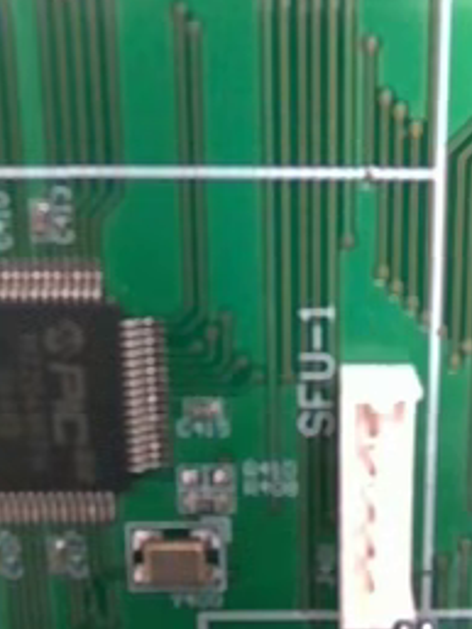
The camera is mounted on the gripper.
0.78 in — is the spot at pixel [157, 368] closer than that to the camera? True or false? false
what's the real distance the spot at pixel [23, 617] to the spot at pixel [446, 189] roughly 1.3 in
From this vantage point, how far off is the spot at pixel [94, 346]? roughly 1.9 in
